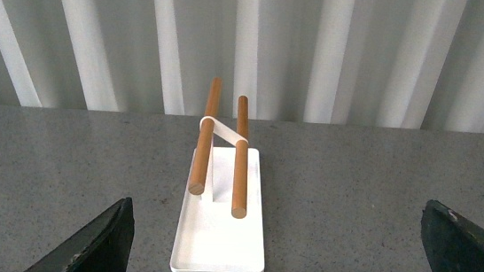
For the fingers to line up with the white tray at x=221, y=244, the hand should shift 35 millimetres to the left.
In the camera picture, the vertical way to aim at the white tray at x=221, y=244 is down.
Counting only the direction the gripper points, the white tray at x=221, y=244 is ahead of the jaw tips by 231 millimetres.
